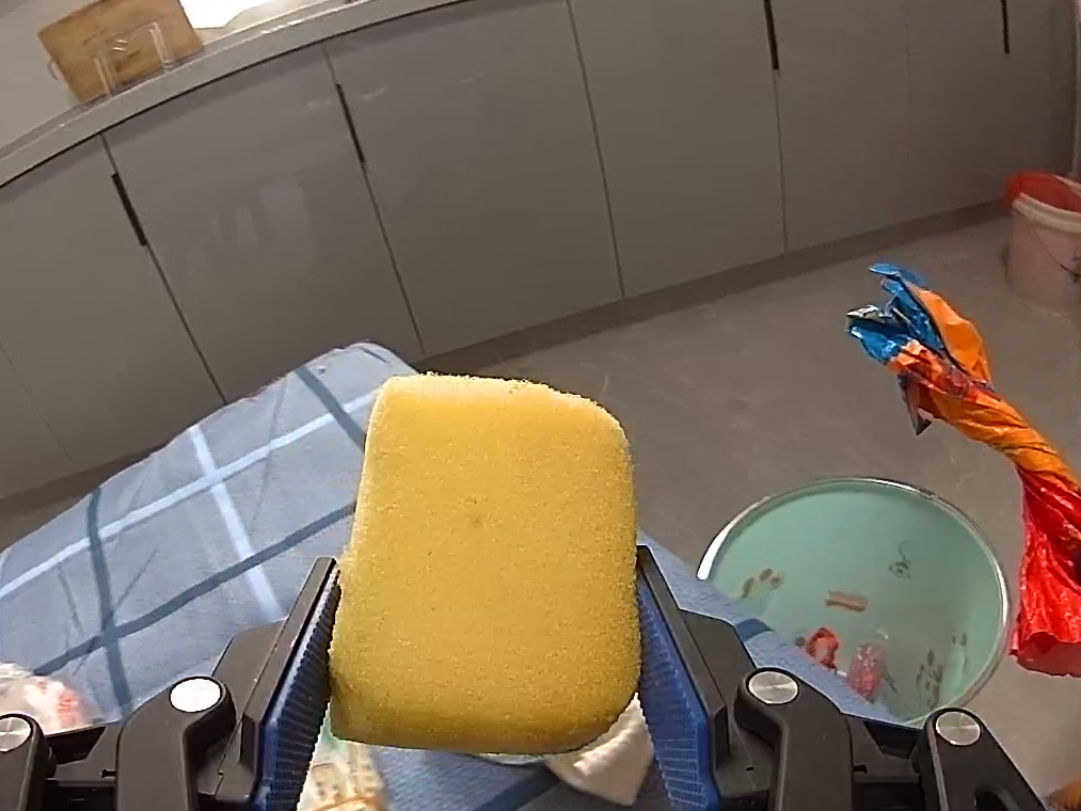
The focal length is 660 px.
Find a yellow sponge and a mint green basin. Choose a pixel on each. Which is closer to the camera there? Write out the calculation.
Yellow sponge: at (486, 624), depth ≈ 9.8 cm
Mint green basin: at (889, 547), depth ≈ 43.6 cm
Comparison: 9.8 < 43.6
Closer: yellow sponge
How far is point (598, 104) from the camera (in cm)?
109.6
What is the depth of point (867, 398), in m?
1.03
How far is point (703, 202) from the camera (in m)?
1.24
